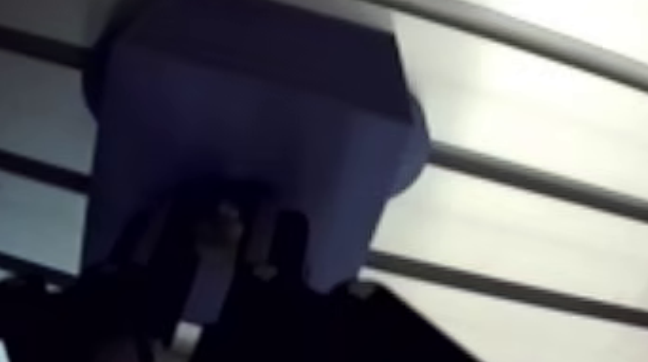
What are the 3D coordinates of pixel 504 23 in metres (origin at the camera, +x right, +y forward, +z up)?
(0.061, 0.235, 0.053)

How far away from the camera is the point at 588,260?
0.275m

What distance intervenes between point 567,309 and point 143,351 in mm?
208

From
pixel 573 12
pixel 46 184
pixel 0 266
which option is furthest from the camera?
pixel 0 266

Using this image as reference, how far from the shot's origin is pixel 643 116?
9.57 inches

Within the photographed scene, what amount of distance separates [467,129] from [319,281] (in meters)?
0.090

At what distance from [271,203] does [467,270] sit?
5.33 inches

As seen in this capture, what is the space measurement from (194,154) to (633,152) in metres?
0.164

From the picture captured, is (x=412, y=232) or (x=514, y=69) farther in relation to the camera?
(x=412, y=232)

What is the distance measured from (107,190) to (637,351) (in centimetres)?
24.3

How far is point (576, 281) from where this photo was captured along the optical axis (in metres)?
0.281

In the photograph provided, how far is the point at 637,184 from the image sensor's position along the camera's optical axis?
0.257 meters

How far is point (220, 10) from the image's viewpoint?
0.203 metres

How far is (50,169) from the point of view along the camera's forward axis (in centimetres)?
26.8

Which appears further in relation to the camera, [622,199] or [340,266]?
[622,199]

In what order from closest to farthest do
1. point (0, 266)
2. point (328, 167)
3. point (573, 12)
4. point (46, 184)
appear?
point (328, 167)
point (573, 12)
point (46, 184)
point (0, 266)

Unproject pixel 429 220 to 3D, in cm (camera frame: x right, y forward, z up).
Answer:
(3.9, 26.8, -1.5)

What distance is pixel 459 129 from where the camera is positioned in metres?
0.248

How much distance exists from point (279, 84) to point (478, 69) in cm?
9.6

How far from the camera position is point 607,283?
0.281 meters

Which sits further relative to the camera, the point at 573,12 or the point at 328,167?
the point at 573,12

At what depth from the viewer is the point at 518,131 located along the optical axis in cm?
24.8

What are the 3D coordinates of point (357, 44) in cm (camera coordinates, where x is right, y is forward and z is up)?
(1.0, 20.9, 4.0)
